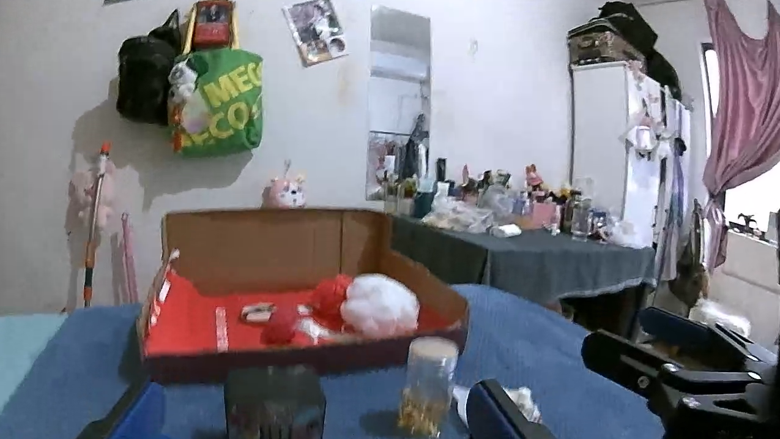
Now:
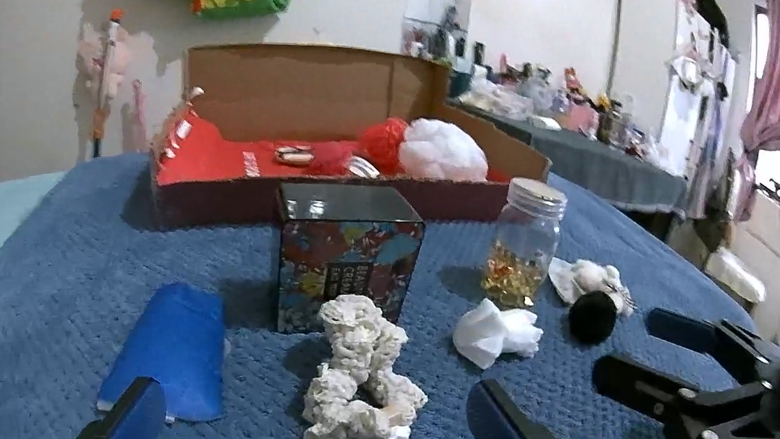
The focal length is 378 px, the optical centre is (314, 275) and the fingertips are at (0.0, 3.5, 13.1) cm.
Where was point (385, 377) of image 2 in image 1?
out of view
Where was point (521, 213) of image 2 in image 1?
[417, 372]
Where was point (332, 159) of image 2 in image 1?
[283, 323]
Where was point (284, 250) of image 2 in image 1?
[229, 418]
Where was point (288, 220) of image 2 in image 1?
[230, 399]
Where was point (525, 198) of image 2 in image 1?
[418, 362]
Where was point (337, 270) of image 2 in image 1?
[267, 430]
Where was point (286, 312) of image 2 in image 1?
out of view
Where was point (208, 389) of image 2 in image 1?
out of view
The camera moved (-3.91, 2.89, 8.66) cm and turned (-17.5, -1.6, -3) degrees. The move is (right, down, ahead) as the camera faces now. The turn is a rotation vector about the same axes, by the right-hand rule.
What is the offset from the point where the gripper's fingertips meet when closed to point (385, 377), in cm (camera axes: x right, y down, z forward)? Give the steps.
Same point in image 1: out of view, so can't triangulate
Depth ≈ 15.6 cm
Right of the camera ≈ 3.1 cm
Down from the camera ≈ 4.3 cm
From the fingertips = (right, down, depth) - fingertips = (3.1, 4.3, 15.6) - (0.0, 3.5, 13.1) = (3.1, 0.8, 2.5) cm
Between the fingers? no
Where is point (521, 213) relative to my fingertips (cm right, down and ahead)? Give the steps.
Same point in image 1: (417, 372)
Lens distortion: too large to triangulate
Depth ≈ 20.3 cm
Right of the camera ≈ 12.6 cm
Down from the camera ≈ -3.8 cm
From the fingertips = (right, down, depth) - fingertips = (12.6, -3.8, 20.3) - (0.0, 3.5, 13.1) = (12.6, -7.3, 7.2) cm
Between the fingers? no
